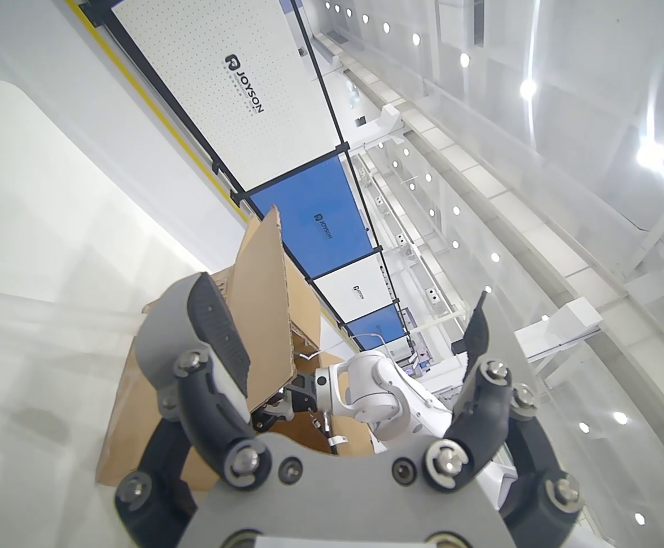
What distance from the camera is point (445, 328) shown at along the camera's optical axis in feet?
21.38

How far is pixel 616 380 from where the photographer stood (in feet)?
12.80

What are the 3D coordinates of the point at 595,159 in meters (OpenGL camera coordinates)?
(3.965, 1.739, -3.642)

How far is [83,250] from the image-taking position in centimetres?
36.6

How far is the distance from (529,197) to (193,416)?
6.49 metres

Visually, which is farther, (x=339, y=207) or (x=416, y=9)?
(x=416, y=9)

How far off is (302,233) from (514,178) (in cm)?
470.8

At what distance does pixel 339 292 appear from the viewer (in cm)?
409.2

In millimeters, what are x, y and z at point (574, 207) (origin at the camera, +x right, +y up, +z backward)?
(4133, 1153, -4241)

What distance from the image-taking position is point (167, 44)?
5.722ft

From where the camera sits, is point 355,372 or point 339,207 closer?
point 355,372

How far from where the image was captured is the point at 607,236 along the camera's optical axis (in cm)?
388.3

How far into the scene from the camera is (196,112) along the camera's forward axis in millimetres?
2068

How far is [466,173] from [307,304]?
643.4cm

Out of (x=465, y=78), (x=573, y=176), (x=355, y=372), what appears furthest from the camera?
(x=465, y=78)

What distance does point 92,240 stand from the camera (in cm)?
38.5

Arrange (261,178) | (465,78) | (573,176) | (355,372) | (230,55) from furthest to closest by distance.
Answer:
(465,78) → (573,176) → (261,178) → (230,55) → (355,372)

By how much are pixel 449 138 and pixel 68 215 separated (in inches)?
295.95

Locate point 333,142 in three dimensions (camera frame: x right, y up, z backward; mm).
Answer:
(18, 1183, -2444)

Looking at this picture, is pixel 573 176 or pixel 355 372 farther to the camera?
pixel 573 176

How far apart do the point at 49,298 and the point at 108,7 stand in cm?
227.9

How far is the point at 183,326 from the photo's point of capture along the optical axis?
0.09 metres

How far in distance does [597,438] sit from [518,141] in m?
5.92
